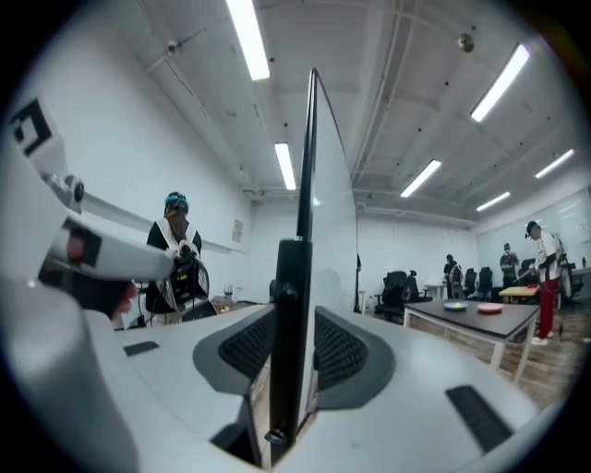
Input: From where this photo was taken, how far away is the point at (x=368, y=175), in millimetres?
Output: approx. 3125 mm
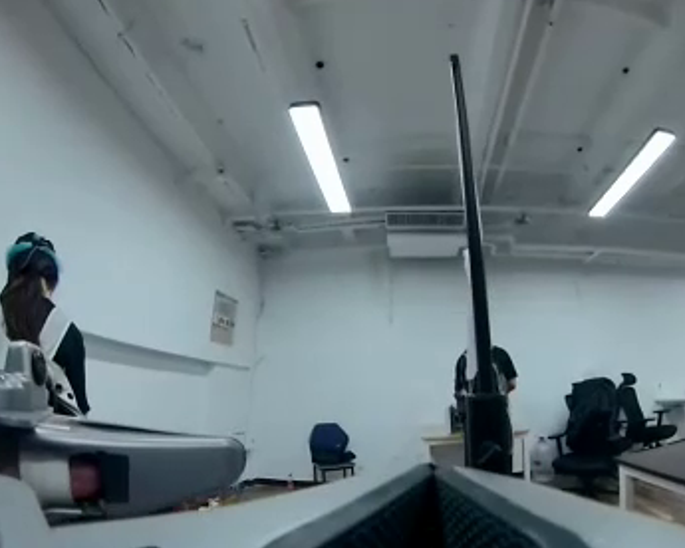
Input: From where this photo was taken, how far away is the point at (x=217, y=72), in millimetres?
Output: approx. 2224 mm
